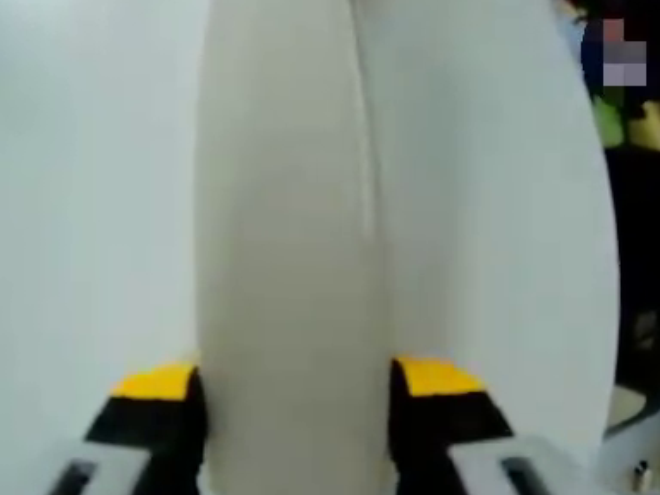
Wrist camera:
Q1. What's the 3D distance the spot at [91, 226] to the spot at [482, 301]? No need to be exact.
A1. 16 cm

Q2. Between the spot at [188, 217] and the spot at [11, 141], what's the distance? No need to be exact.
A2. 12 cm

Q3. What is the depth value of the spot at [11, 141]? No need to be exact.
A3. 13 cm

Q4. So how far away from us is the spot at [451, 358] in this picture? No need to be exact.
A4. 13 cm

Q5. How far away does the spot at [294, 480] sit from the point where this was shot? No need to be exact.
A5. 9 cm

